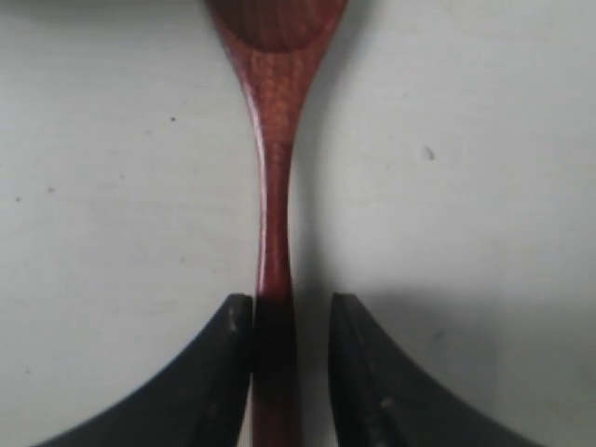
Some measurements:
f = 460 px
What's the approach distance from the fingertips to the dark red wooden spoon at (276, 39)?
Approximately 0.020 m.
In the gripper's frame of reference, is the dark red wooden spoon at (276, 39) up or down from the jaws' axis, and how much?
0.070 m up.
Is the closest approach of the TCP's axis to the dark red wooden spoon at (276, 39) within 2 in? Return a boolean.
False
